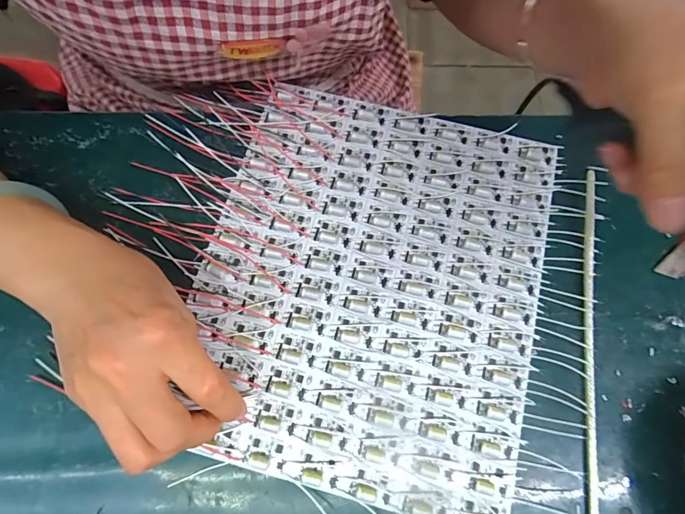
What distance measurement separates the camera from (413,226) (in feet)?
0.977

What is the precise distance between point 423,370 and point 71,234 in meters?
0.234

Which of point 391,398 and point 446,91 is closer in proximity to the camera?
point 391,398

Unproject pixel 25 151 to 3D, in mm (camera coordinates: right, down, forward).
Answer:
(-252, -84, 328)

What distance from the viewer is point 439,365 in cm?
26.2

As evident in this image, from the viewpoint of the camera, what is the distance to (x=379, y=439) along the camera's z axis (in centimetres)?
24.9

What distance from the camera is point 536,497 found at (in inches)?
9.25

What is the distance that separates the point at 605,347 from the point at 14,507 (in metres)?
0.397

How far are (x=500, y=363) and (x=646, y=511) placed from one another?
12.3 centimetres

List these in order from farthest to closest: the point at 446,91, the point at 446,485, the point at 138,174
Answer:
the point at 446,91 → the point at 138,174 → the point at 446,485

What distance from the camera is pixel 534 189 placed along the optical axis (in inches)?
11.99

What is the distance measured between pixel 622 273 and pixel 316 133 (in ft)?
0.863

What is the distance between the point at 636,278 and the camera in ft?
0.931

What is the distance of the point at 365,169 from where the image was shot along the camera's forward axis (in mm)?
314

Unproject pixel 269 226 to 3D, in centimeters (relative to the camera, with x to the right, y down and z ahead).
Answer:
(-5.5, -2.3, 30.2)

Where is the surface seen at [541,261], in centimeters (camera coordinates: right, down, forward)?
(15.0, 0.4, 28.8)

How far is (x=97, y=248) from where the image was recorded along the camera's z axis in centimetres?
23.9

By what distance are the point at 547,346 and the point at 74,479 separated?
0.319 meters

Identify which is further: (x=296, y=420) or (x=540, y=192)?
(x=540, y=192)

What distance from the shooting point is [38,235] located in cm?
23.2

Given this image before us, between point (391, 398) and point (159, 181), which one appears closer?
point (391, 398)

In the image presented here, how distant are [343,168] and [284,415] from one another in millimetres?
189

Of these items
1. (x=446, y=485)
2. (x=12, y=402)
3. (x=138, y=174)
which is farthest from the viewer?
(x=138, y=174)
